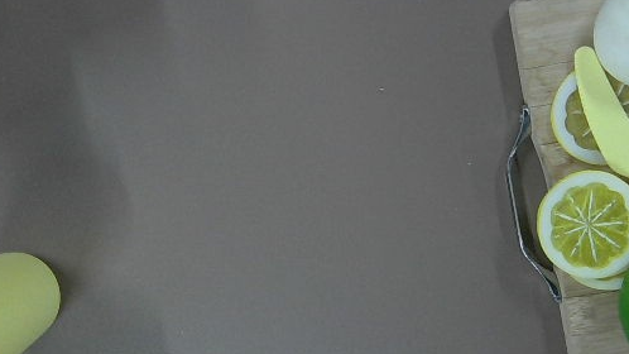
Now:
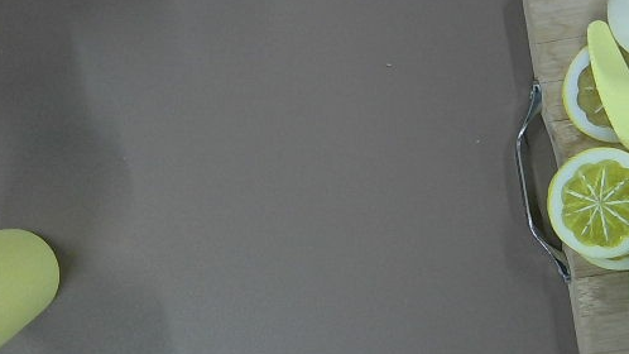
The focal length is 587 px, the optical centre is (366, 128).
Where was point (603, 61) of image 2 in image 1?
[589, 86]
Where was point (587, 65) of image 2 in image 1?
[575, 89]
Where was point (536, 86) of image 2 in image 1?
[525, 110]
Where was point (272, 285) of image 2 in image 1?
[268, 305]
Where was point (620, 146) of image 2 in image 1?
[608, 168]
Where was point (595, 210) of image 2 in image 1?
[584, 232]
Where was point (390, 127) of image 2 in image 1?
[384, 150]
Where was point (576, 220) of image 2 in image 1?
[565, 242]
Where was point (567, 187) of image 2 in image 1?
[556, 210]
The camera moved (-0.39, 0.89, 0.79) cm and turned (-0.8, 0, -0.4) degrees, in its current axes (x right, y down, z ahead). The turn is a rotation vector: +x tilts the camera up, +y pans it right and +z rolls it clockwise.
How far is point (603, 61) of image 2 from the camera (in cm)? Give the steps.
Same point in image 1: (589, 86)
Lens distortion: small
Without the rotation = (589, 86) rotated by (0.8, 0, 0.4) degrees = (590, 79)
Disparity in y = 79 - 61 = 18 px
Pixels from centre = 79 - 128 = -49 px
Depth = (focal length * move down - pixels from centre * move ahead) / disparity = (587 * 0.89 - (-49) * 0.79) / 18 = (522.43 - (-38.71)) / 18 = 561.14 / 18 = 31.2 cm
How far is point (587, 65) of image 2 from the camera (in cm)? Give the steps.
Same point in image 1: (575, 89)
Lens distortion: small
Without the rotation = (575, 89) rotated by (0.8, 0, 0.4) degrees = (576, 82)
Disparity in y = 82 - 65 = 17 px
Pixels from centre = 82 - 128 = -46 px
Depth = (focal length * move down - pixels from centre * move ahead) / disparity = (587 * 0.89 - (-46) * 0.79) / 17 = (522.43 - (-36.34)) / 17 = 558.77 / 17 = 32.9 cm
